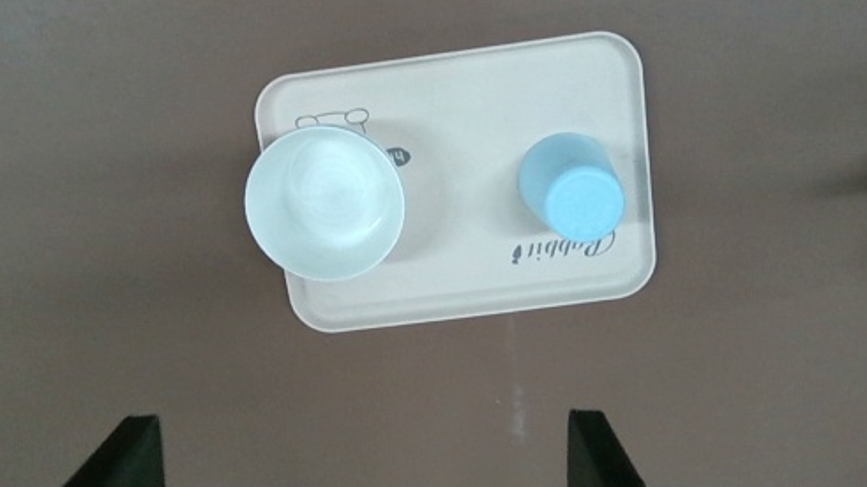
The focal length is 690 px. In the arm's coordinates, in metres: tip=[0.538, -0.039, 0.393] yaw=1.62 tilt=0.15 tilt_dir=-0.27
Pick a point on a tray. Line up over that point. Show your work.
Tray: at (454, 119)
Spot straight below the gripper: (422, 129)
Offset right in the picture ~ 0.026 m
Offset up in the picture ~ 0.009 m
Picture right, in the arm's axes = (cos(yaw), sin(yaw)) = (cos(1.62), sin(1.62)) = (-0.049, 0.999)
Picture up, in the arm's axes = (-sin(yaw), cos(yaw)) = (-0.999, -0.049)
Move = offset right * picture right + offset up * picture up = 0.026 * (-0.049, 0.999) + 0.009 * (-0.999, -0.049) = (-0.010, 0.026) m
Goal = tip + move = (0.538, -0.039) + (-0.010, 0.026) = (0.528, -0.013) m
Distance to move = sqrt((-0.010)**2 + 0.026**2) = 0.028 m
Lined up already (within 0.02 m)? 0.028 >= 0.02, so no
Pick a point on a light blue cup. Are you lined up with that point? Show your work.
Light blue cup: at (569, 180)
Spot straight below the gripper: (422, 129)
Offset right in the picture ~ 0.102 m
Offset up in the picture ~ -0.020 m
Picture right, in the arm's axes = (cos(yaw), sin(yaw)) = (cos(1.62), sin(1.62)) = (-0.049, 0.999)
Picture up, in the arm's axes = (-sin(yaw), cos(yaw)) = (-0.999, -0.049)
Move = offset right * picture right + offset up * picture up = 0.102 * (-0.049, 0.999) + (-0.020) * (-0.999, -0.049) = (0.015, 0.103) m
Goal = tip + move = (0.538, -0.039) + (0.015, 0.103) = (0.553, 0.064) m
Distance to move = sqrt(0.015**2 + 0.103**2) = 0.104 m
Lined up (within 0.02 m)? 0.104 >= 0.02, so no
